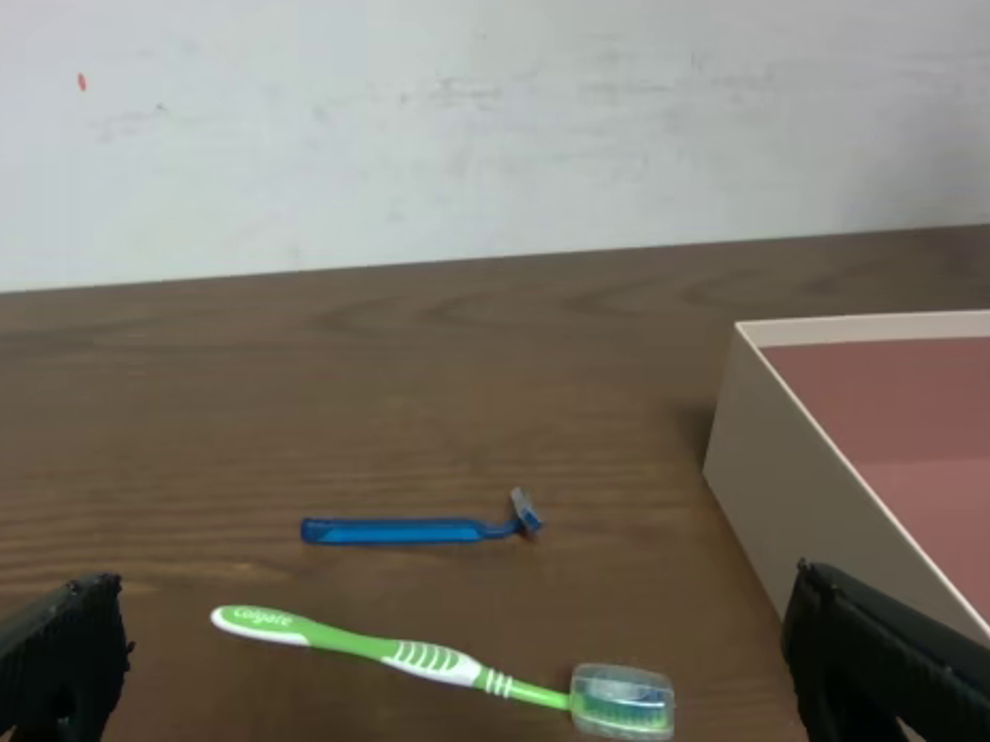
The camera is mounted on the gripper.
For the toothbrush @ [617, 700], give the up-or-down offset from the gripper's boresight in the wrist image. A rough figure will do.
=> 6 inches down
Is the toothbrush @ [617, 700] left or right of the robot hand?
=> Right
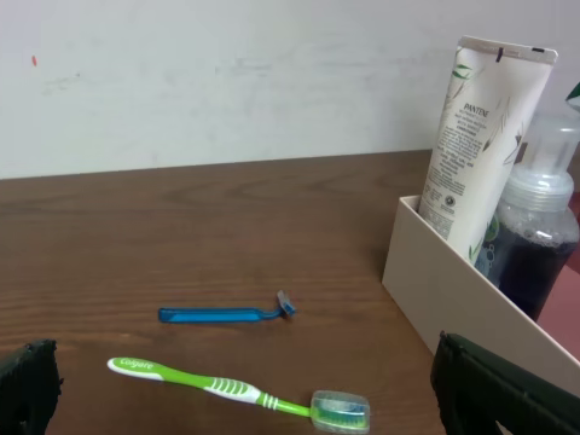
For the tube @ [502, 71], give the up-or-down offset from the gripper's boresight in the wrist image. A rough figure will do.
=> 2 inches up
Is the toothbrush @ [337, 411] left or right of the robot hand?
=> Right
